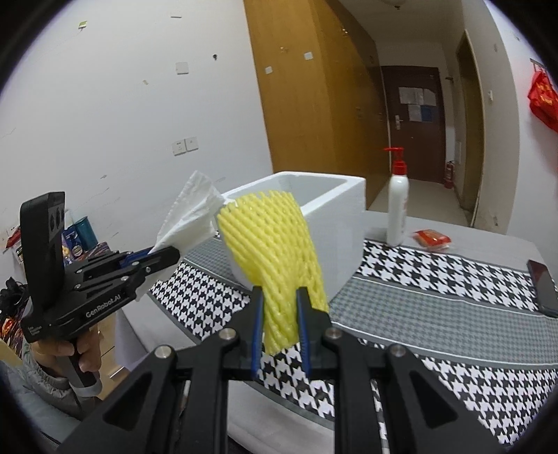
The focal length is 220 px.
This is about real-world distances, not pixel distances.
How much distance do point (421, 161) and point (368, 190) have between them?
5.771ft

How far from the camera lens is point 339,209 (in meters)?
0.257

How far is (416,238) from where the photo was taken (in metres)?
0.410

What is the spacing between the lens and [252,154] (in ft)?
5.104

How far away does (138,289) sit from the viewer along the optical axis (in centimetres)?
17.4

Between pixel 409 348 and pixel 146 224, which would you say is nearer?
pixel 409 348

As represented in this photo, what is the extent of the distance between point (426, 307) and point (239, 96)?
5.383ft

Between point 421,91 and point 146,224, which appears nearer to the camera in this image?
point 146,224

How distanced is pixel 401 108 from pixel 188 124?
3.378 metres

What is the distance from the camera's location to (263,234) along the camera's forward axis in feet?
0.427

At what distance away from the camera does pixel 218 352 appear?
6.7 cm

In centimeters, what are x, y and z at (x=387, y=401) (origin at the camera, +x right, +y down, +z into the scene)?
(3.7, 5.7, 5.1)

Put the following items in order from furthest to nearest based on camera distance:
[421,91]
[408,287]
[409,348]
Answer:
[421,91]
[408,287]
[409,348]

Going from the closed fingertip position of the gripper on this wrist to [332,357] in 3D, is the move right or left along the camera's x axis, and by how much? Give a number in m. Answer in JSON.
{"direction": "right", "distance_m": 0.018}

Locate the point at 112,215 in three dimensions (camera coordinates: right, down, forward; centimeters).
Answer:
(-85.6, -11.1, 84.2)

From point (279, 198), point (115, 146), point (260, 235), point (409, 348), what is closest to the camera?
point (260, 235)

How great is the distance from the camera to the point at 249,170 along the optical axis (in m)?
1.565

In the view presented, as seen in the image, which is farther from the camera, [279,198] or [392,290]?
[392,290]

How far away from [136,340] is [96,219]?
84.9 cm

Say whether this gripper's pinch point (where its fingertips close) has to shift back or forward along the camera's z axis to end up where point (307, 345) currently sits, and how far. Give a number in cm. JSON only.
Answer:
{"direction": "back", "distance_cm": 5.5}

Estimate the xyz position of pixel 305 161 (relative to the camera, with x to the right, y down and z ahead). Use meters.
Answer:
(0.197, -0.583, 1.559)

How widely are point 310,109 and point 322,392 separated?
5.119ft

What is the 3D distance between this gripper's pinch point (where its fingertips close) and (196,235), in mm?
112

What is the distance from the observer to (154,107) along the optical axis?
0.873 meters

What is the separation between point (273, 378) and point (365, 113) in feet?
7.940

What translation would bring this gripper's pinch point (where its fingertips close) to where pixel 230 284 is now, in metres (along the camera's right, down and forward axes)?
(-0.093, 0.051, 0.259)

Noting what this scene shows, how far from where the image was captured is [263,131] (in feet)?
5.220
